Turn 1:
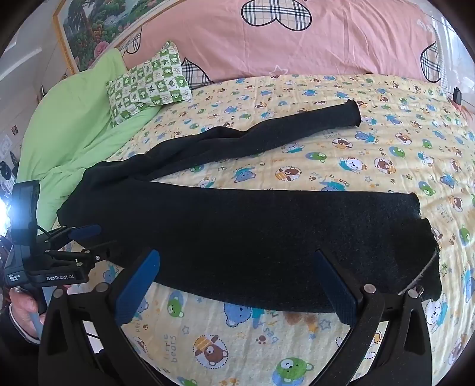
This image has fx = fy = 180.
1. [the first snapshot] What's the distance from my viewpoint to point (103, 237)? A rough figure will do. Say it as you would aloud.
Twenty-four centimetres
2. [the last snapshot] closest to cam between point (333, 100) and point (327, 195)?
Point (327, 195)
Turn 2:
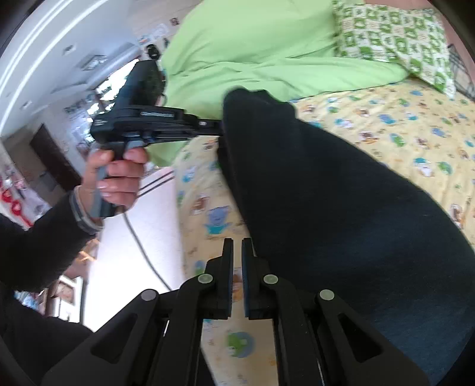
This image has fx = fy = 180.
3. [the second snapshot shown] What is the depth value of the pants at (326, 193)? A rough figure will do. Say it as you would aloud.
Fourteen centimetres
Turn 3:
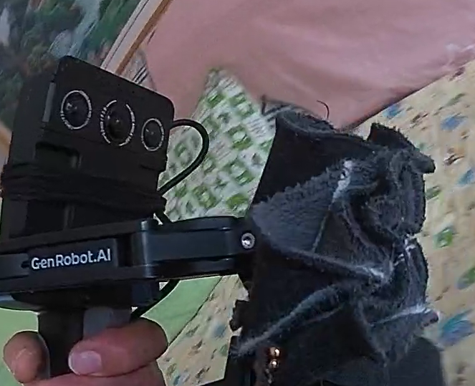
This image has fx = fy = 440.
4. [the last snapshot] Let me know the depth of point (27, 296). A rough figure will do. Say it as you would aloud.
Seventeen centimetres
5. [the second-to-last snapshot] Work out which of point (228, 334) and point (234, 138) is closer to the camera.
Point (228, 334)
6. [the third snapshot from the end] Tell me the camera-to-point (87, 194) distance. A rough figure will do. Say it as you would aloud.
Thirty-five centimetres
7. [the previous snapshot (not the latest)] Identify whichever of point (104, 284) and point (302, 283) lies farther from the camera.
Point (104, 284)
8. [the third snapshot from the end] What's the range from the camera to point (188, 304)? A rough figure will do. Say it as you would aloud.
Fourteen centimetres
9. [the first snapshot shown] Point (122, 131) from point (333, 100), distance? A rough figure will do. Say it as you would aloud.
Sixty-five centimetres
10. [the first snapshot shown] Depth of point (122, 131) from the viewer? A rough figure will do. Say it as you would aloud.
Fifty-three centimetres
